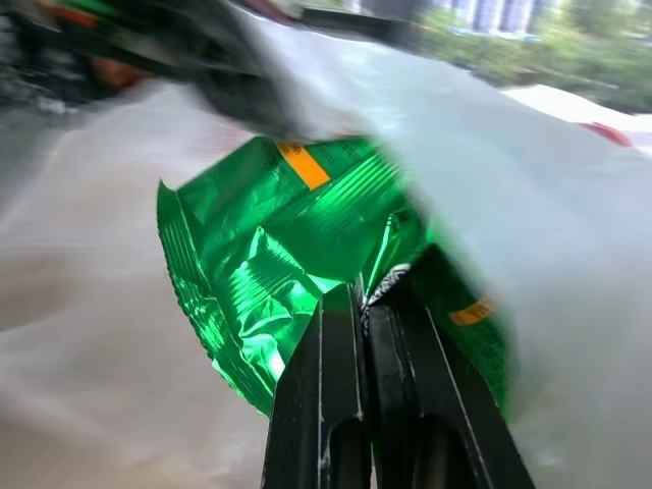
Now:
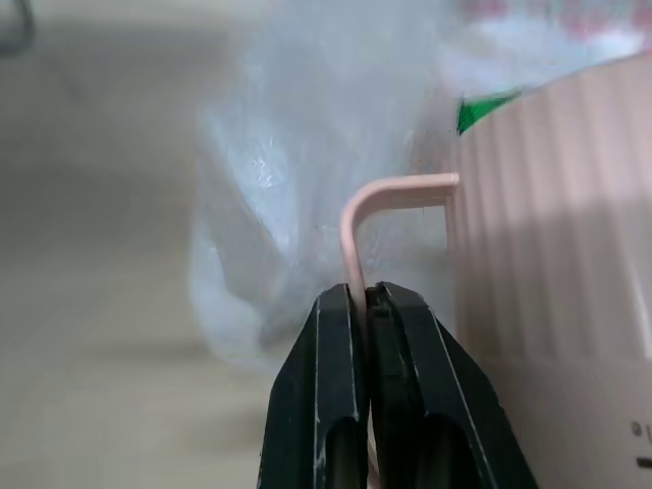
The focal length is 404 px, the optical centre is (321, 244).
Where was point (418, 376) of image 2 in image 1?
on the gripper
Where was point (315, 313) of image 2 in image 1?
on the gripper
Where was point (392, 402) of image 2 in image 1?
on the gripper
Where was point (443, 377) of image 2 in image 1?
on the gripper
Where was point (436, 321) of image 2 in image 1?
on the gripper
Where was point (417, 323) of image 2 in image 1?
on the gripper
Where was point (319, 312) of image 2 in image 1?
on the gripper
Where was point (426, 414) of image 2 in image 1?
on the gripper
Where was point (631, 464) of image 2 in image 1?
out of view
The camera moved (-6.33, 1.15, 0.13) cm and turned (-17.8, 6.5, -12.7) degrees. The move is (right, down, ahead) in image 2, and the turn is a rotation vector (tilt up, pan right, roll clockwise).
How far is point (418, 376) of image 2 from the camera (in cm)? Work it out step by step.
In image 1: it moves with the camera, so can't triangulate
Estimated depth ~ 6.2 cm
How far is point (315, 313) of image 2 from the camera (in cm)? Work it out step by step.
In image 1: it moves with the camera, so can't triangulate
Estimated depth ~ 7.8 cm
